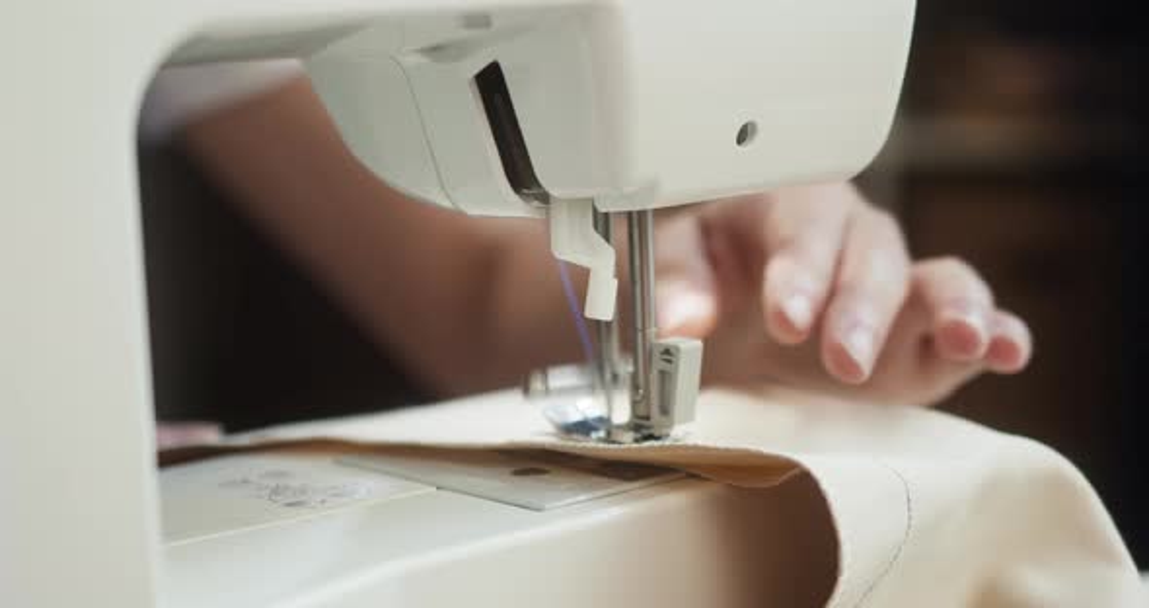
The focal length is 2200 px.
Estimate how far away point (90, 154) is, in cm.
39.7
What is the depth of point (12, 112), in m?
0.391
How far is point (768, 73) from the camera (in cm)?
46.9
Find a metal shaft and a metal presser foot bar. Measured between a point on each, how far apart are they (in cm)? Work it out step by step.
Metal shaft: pixel (641, 312), depth ≈ 50.5 cm
Metal presser foot bar: pixel (620, 375), depth ≈ 54.0 cm
Difference across the image ≈ 1.6 cm
Depth difference = 54.0 - 50.5 = 3.5 cm
Total distance = √(difference across the image² + depth difference²) = √(1.6² + 3.5²) = 3.8 cm
